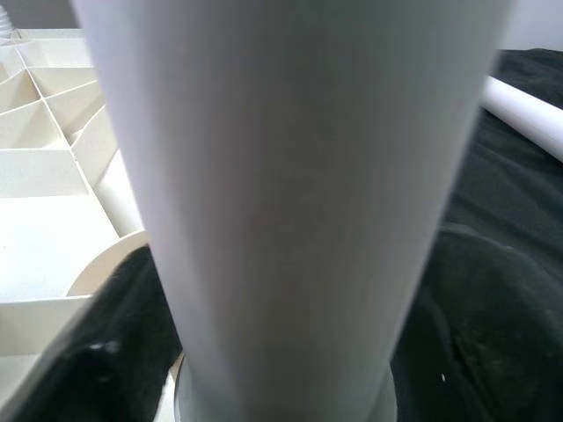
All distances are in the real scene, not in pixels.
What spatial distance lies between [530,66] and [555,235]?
0.332 meters

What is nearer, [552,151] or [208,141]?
[208,141]

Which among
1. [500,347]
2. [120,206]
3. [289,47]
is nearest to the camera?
[289,47]

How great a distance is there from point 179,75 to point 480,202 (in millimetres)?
203

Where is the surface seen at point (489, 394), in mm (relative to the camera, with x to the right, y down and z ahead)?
(37, 33, 62)

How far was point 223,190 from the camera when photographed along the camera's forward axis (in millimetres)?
49

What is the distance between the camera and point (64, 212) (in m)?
0.199

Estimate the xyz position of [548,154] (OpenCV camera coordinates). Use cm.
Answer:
(18.7, -3.6, 24.7)

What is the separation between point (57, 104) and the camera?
30.8 centimetres

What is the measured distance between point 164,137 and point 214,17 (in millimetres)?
18

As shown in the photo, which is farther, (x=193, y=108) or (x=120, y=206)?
(x=120, y=206)

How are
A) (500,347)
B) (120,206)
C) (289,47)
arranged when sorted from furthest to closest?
(120,206) → (500,347) → (289,47)

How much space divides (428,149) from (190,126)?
0.107 feet

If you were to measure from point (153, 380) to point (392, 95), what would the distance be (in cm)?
6.0

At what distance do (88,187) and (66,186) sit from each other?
0.017 meters

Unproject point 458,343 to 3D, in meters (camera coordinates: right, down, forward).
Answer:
(0.033, 0.026, 0.066)

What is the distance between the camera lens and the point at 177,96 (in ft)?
0.151

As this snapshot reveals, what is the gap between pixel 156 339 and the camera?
63 millimetres

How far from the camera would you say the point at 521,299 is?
2.30 inches

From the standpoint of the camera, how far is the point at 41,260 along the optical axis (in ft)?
0.562

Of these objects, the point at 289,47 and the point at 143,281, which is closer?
the point at 289,47

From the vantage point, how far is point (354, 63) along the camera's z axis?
0.041 metres

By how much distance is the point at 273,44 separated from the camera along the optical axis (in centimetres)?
4.1
